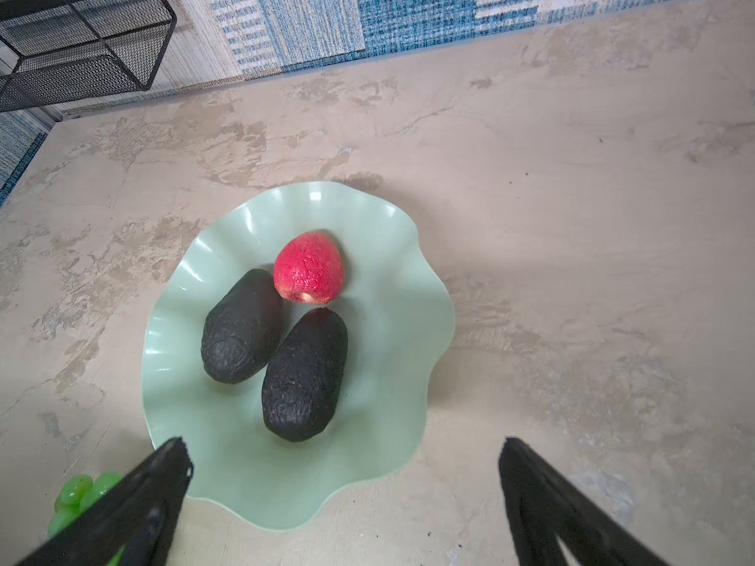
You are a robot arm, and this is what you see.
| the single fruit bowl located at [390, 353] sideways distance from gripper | right: 0.04 meters |
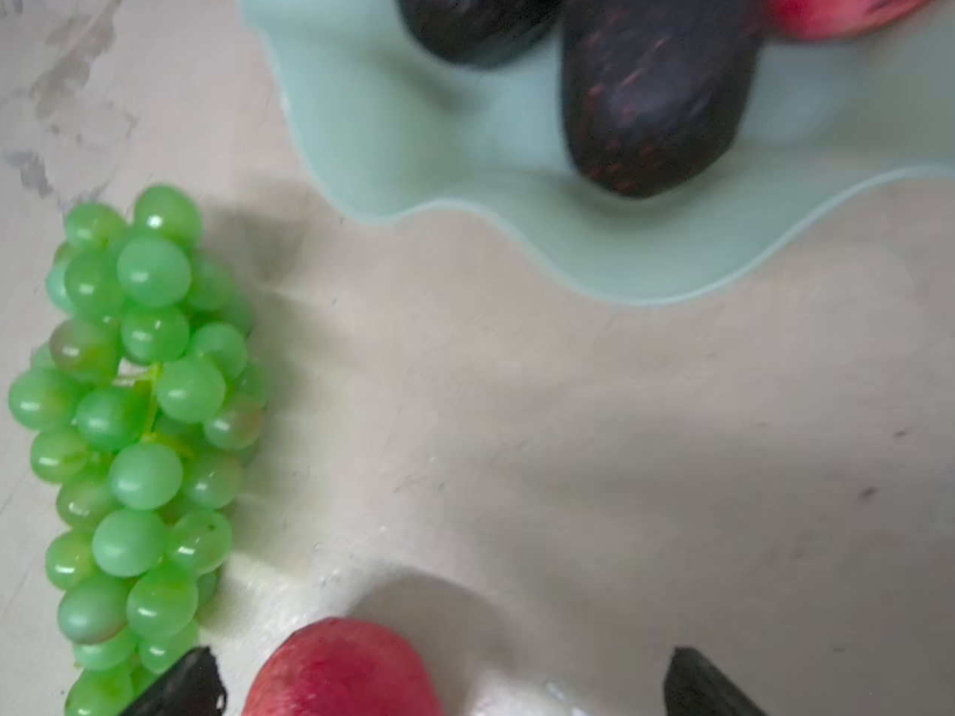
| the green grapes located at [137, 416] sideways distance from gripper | left: 0.09 meters |
